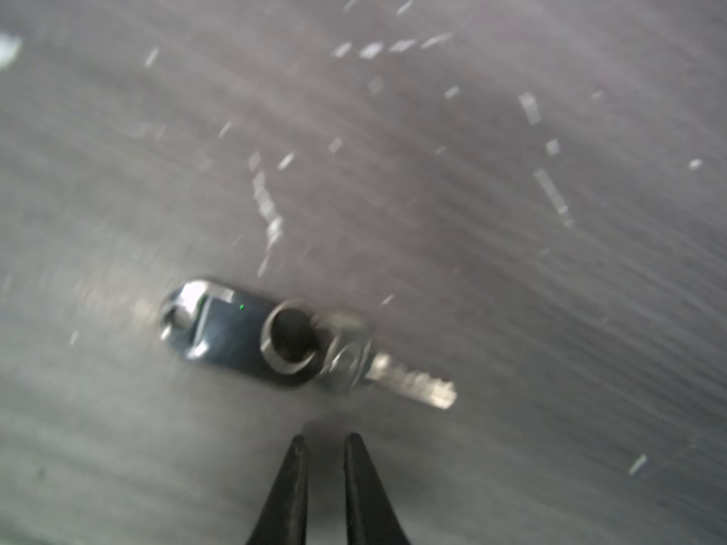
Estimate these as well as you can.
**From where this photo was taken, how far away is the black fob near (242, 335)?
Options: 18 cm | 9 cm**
9 cm

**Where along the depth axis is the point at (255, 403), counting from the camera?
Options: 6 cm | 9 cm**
9 cm

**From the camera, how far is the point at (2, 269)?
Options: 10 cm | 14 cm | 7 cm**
7 cm

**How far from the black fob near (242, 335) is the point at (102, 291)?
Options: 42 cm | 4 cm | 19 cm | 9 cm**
4 cm

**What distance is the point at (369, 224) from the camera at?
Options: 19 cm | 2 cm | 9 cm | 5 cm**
9 cm

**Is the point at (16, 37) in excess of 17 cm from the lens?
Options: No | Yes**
No

